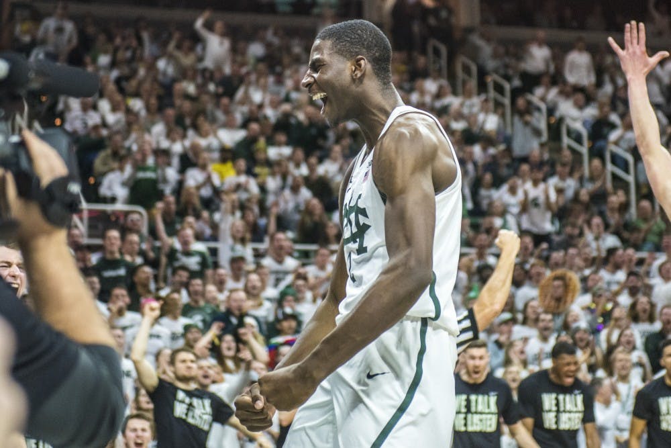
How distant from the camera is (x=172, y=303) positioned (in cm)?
1057

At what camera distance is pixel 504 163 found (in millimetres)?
16703

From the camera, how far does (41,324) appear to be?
2041mm

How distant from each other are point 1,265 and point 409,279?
238 cm

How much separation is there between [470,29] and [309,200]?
9.57 meters

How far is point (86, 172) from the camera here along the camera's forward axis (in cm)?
1400

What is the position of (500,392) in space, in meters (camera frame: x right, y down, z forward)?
(1.40, 1.43, 8.80)

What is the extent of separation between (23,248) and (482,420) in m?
6.97

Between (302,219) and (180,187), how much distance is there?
179cm

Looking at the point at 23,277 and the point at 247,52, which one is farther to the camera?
the point at 247,52

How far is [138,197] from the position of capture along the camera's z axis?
13.3 m

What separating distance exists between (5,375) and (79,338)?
51cm

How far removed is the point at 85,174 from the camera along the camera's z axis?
14.0 m

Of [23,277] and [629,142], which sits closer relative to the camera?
[23,277]

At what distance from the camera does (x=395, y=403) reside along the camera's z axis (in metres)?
3.29

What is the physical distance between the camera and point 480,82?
2100 cm

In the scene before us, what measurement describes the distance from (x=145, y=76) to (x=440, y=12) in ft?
24.5

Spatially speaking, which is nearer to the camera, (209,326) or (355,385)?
(355,385)

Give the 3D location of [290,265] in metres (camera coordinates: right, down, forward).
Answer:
(-0.56, 0.52, 12.89)

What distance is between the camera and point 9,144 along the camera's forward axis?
1923 mm

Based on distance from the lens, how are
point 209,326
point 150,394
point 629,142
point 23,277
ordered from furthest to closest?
point 629,142 > point 209,326 > point 150,394 > point 23,277

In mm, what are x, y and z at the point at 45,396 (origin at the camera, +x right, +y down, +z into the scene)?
(-570, 339, 2035)

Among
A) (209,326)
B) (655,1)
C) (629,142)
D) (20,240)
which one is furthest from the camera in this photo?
(655,1)
